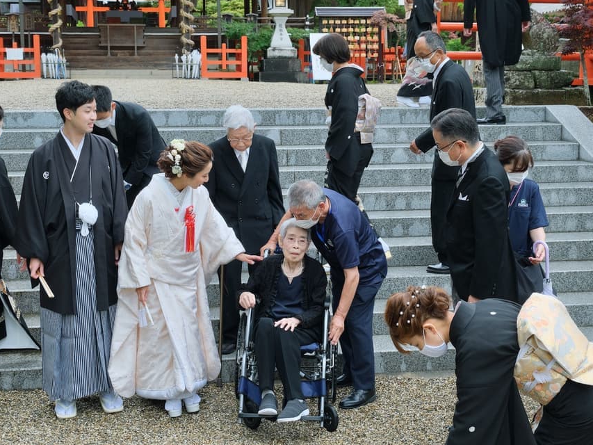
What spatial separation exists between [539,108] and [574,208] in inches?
65.2

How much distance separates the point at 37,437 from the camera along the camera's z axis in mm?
3763

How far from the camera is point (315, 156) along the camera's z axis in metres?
6.67

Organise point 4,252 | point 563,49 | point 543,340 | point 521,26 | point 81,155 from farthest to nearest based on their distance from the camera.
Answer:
point 563,49 → point 521,26 → point 4,252 → point 81,155 → point 543,340

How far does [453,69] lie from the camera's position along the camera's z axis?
4959 mm

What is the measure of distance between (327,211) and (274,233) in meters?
0.56

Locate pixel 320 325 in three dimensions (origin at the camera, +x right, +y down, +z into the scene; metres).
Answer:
(0.13, 0.57, 4.04)

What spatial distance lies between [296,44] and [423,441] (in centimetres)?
1633

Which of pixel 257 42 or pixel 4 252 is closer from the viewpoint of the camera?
pixel 4 252

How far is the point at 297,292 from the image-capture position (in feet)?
13.4

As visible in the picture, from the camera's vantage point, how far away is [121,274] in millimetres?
3985

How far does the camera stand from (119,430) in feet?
12.6

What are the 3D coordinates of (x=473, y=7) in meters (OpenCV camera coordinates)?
(1.70, -2.07, 6.97)

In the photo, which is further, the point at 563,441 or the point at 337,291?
the point at 337,291

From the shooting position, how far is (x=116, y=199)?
13.5ft

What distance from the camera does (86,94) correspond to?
12.9 feet

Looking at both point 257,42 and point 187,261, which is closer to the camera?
point 187,261

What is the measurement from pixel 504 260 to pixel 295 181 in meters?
3.04

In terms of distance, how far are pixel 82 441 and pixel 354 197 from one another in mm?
2373

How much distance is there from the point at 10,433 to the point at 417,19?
591 centimetres

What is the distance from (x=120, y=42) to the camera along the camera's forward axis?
19.3 m

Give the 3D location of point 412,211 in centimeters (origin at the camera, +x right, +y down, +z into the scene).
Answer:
(98, -10, 616)

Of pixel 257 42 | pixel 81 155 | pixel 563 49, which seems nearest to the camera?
pixel 81 155
